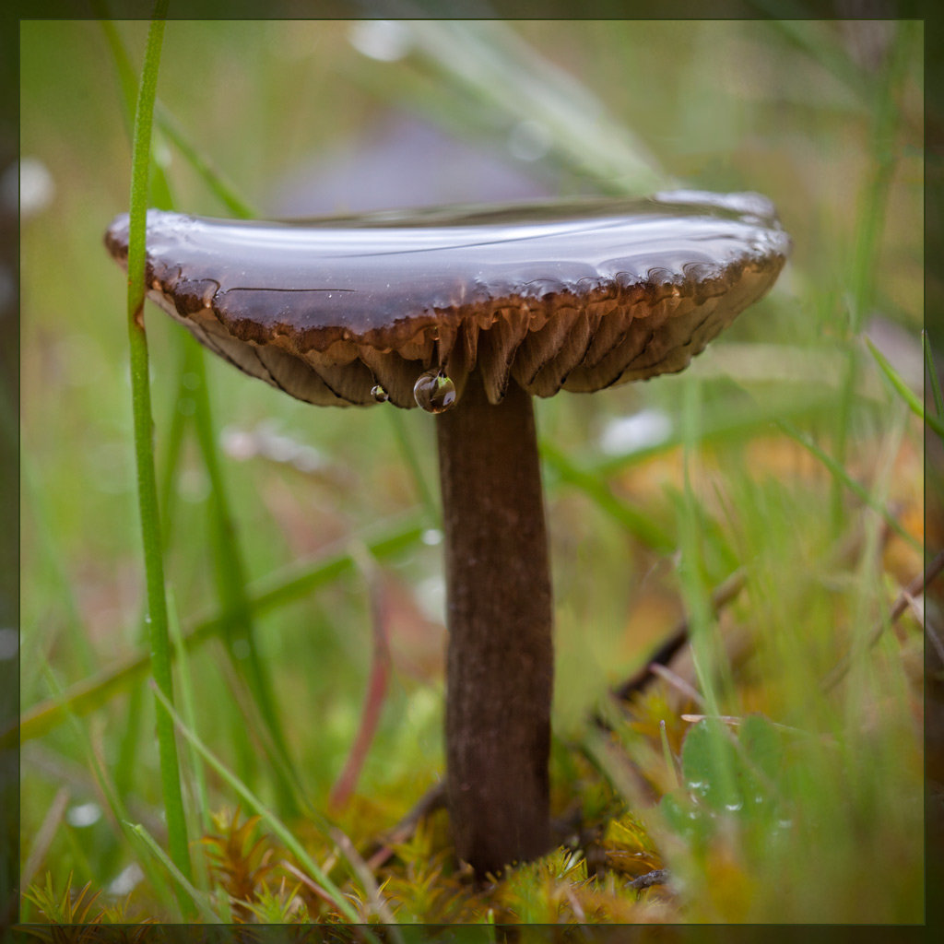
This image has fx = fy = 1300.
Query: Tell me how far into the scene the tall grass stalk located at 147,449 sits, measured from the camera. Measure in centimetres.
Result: about 7.0 centimetres
